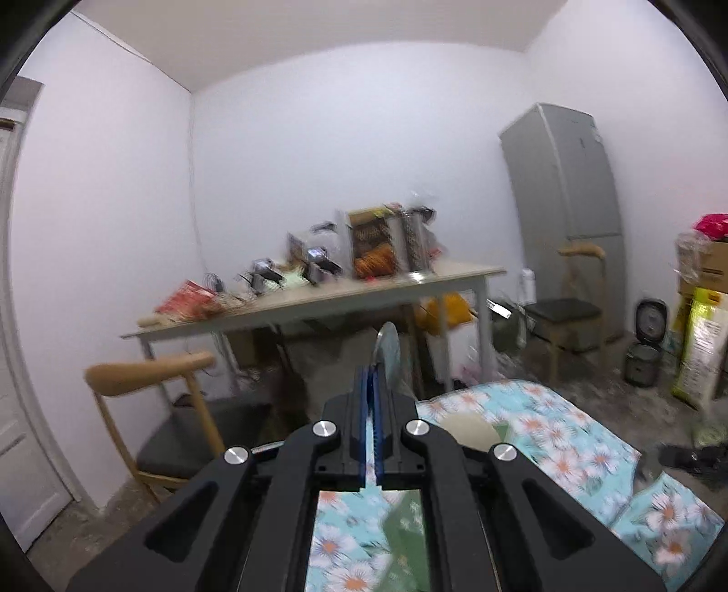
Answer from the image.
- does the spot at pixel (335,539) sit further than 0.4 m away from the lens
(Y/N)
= N
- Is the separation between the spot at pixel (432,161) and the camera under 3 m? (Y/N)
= Y
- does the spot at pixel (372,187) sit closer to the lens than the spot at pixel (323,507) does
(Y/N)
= N
